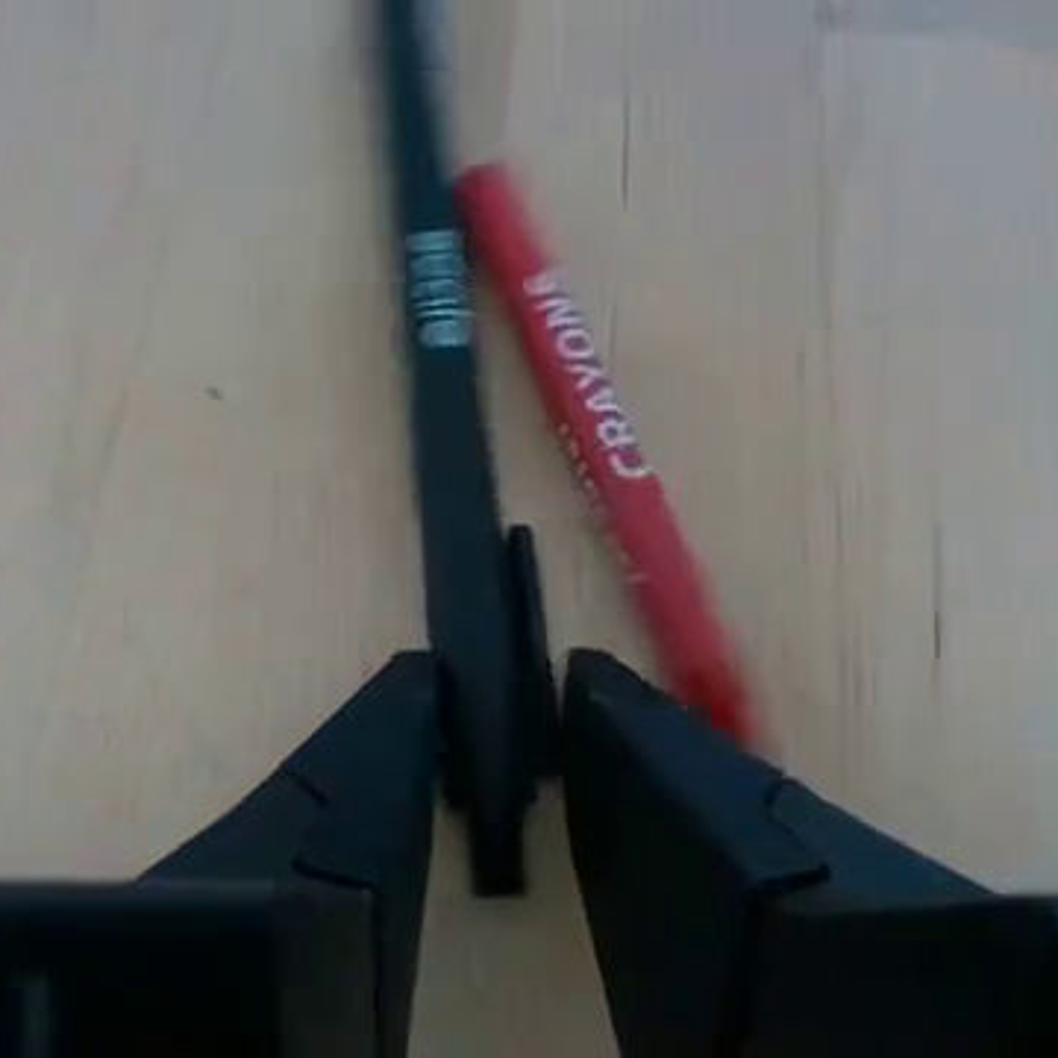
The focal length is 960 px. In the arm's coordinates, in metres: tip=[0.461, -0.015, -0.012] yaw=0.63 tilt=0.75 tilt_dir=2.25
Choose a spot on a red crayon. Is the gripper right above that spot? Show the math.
Red crayon: at (598, 442)
Spot straight below the gripper: (501, 704)
Error right in the picture ≈ 0.012 m
Error up in the picture ≈ 0.026 m
Picture right, in the arm's axes = (cos(yaw), sin(yaw)) = (cos(0.63), sin(0.63)) = (0.808, 0.589)
Picture up, in the arm's axes = (-sin(yaw), cos(yaw)) = (-0.589, 0.808)
Move = error right * picture right + error up * picture up = 0.012 * (0.808, 0.589) + 0.026 * (-0.589, 0.808) = (-0.006, 0.028) m
New position = tip + move = (0.461, -0.015) + (-0.006, 0.028) = (0.455, 0.013) m
Distance to move = sqrt((-0.006)^2 + 0.028^2) = 0.029 m
Lined up (within 0.02 m)? 0.029 >= 0.02, so no
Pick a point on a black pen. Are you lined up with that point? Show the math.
Black pen: at (451, 501)
Spot straight below the gripper: (501, 704)
Error right in the picture ≈ -0.005 m
Error up in the picture ≈ 0.020 m
Picture right, in the arm's axes = (cos(yaw), sin(yaw)) = (cos(0.63), sin(0.63)) = (0.808, 0.589)
Picture up, in the arm's axes = (-sin(yaw), cos(yaw)) = (-0.589, 0.808)
Move = error right * picture right + error up * picture up = -0.005 * (0.808, 0.589) + 0.020 * (-0.589, 0.808) = (-0.016, 0.013) m
New position = tip + move = (0.461, -0.015) + (-0.016, 0.013) = (0.445, -0.002) m
Distance to move = sqrt((-0.016)^2 + 0.013^2) = 0.021 m
Lined up (within 0.02 m)? 0.021 >= 0.02, so no
